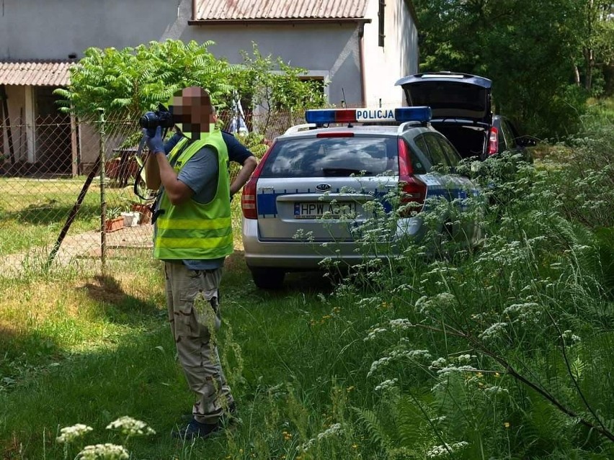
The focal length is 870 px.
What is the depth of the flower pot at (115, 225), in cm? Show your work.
Edge pixels: (105, 226), (123, 221)
Actual size ≈ 27.0 cm
Size in the image = √((123 - 105)² + (226 - 221)²) = 19 px
Depth = focal length × actual size / size in the image = 870 × 27.0 / 19 = 1236.3 cm
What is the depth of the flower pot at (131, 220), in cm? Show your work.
Edge pixels: (120, 214), (140, 214)
Actual size ≈ 27.9 cm
Size in the image = 140 - 120 = 20 px
Depth = focal length × actual size / size in the image = 870 × 27.9 / 20 = 1213.7 cm
